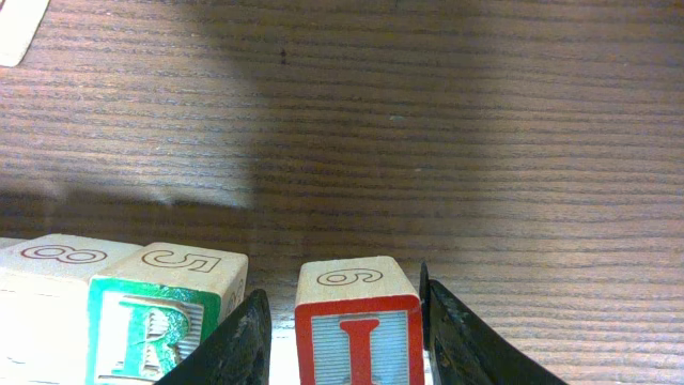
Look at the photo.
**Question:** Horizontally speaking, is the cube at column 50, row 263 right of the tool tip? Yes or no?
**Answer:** No

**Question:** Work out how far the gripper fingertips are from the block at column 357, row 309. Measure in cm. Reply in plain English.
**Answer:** Close to 1.7 centimeters.

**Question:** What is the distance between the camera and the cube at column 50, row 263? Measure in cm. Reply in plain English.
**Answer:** It's 8.2 centimeters away.

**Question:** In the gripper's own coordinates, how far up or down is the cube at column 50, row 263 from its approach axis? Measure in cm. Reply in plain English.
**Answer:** Jog 2.1 centimeters up.

